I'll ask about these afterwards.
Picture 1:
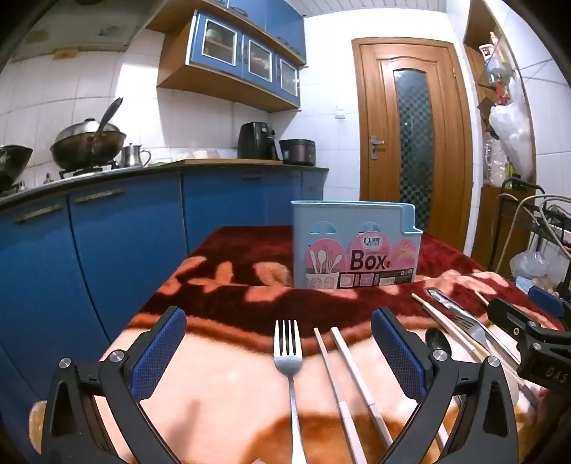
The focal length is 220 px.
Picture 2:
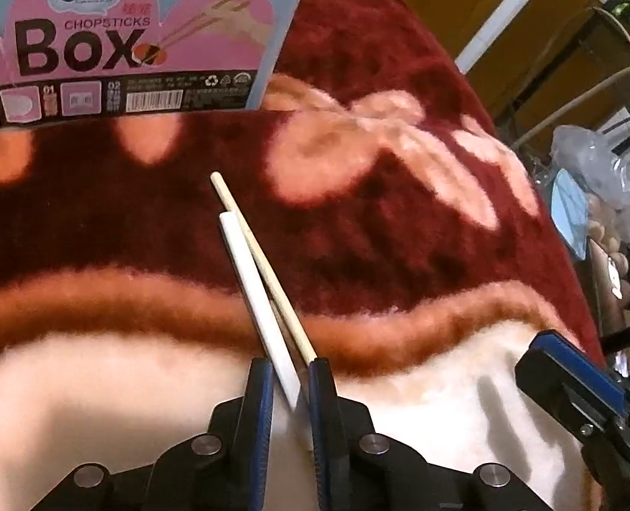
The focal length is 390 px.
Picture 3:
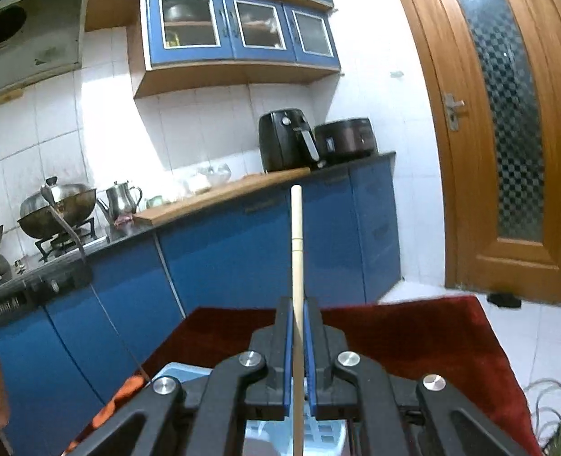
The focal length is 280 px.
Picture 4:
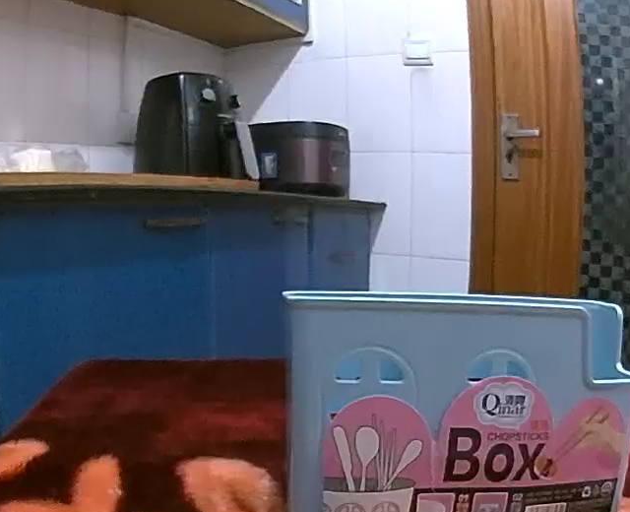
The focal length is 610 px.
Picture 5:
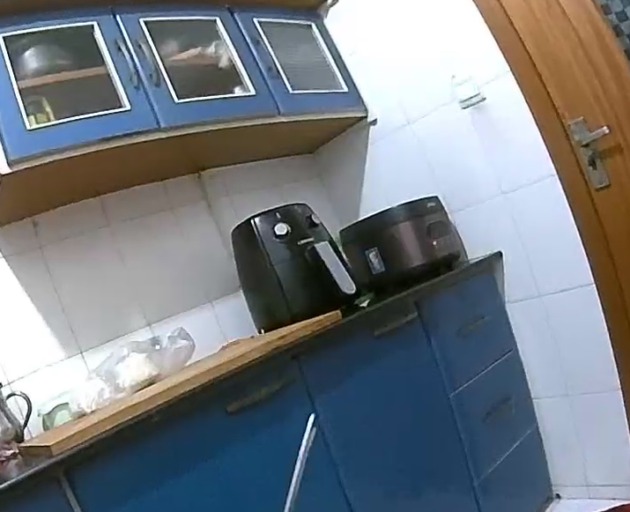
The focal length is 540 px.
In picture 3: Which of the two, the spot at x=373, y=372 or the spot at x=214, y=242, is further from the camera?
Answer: the spot at x=214, y=242
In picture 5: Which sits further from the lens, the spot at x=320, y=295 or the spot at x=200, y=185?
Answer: the spot at x=200, y=185
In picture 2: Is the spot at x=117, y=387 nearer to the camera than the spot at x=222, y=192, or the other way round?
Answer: the spot at x=117, y=387
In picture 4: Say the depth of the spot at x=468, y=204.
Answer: 1.64 m
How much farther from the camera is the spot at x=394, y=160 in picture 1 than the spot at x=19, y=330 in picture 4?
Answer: 0.64 m
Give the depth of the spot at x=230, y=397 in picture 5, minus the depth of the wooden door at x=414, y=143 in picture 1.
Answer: -0.36 m
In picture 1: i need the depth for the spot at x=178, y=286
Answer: 0.28 m
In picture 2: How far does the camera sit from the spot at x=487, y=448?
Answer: 0.14 m
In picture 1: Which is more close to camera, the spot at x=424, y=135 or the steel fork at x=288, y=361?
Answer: the steel fork at x=288, y=361
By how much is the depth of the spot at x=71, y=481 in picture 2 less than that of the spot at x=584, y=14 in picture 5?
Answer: 1.09 m
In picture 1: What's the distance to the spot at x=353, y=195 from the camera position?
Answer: 1.58 m
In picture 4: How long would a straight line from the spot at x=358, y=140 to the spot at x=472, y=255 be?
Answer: 0.46 m
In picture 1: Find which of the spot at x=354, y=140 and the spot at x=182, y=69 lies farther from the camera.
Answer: the spot at x=354, y=140
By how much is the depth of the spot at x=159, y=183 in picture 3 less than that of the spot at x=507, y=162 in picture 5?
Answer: 0.25 m
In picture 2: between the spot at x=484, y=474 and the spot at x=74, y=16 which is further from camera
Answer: the spot at x=74, y=16
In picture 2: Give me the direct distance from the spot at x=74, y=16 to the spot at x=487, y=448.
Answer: 0.24 m
